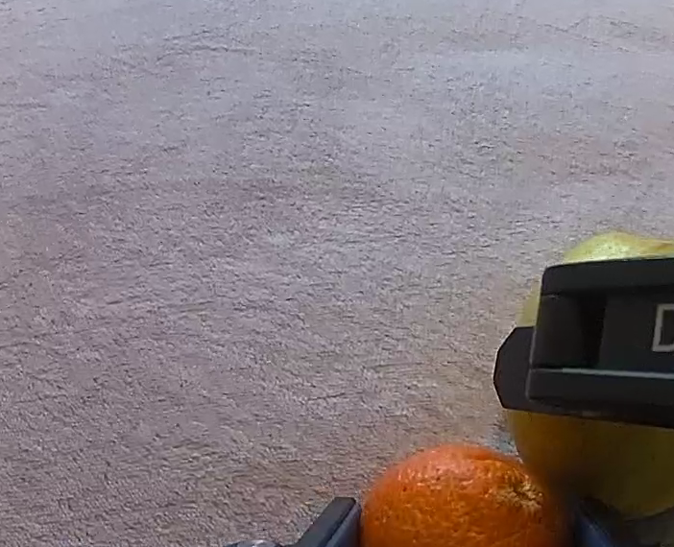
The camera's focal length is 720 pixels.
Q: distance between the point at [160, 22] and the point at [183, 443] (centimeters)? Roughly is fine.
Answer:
Looks like 27 centimeters.
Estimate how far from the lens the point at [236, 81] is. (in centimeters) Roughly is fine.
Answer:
32 centimeters, roughly.
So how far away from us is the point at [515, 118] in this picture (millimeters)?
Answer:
295 millimeters.
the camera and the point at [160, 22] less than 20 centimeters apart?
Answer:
no
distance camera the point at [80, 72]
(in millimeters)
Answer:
About 335 millimeters.
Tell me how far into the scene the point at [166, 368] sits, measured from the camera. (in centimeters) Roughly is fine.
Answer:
Approximately 20 centimeters.
